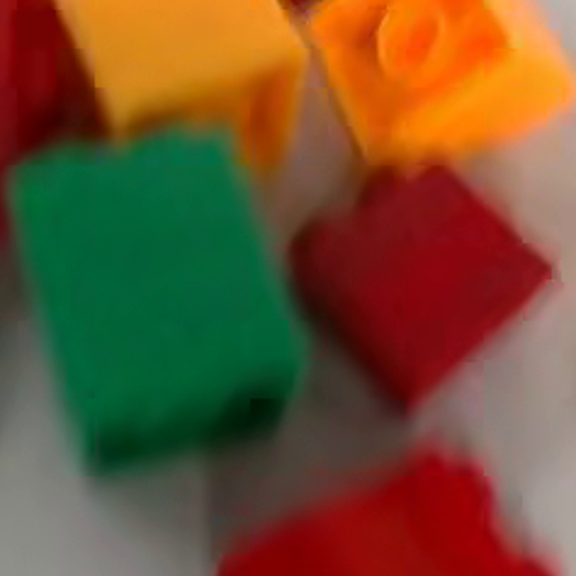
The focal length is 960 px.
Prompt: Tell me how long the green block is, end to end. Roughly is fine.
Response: 4 centimetres.

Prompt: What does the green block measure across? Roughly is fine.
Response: About 3 centimetres, judging by the image.

